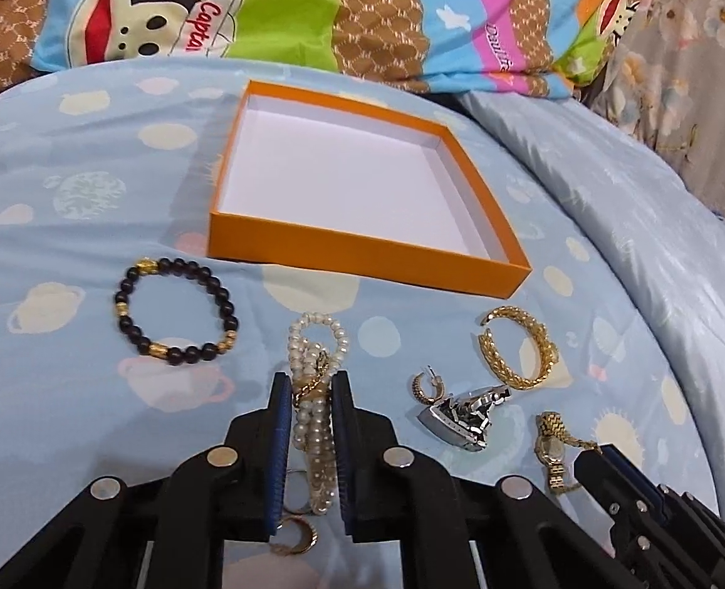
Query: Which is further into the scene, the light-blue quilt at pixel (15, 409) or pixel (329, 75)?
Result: Pixel (329, 75).
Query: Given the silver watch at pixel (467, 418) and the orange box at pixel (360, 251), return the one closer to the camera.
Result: The silver watch.
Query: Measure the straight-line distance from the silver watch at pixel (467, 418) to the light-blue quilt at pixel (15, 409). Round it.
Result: Around 0.22 m.
